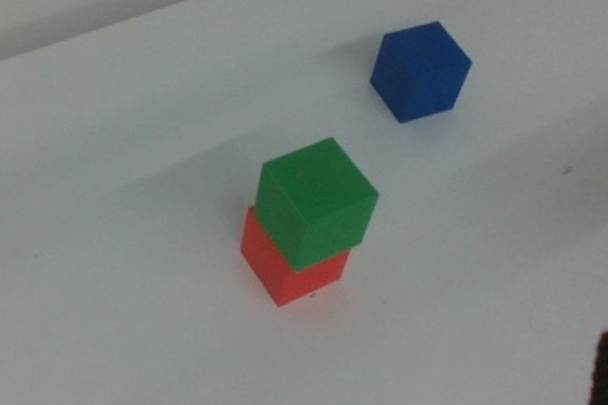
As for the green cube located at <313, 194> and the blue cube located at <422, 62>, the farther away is the blue cube.
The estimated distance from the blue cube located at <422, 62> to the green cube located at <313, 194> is 21 cm.
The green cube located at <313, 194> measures 7 cm across.
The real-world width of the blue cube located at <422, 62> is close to 8 cm.
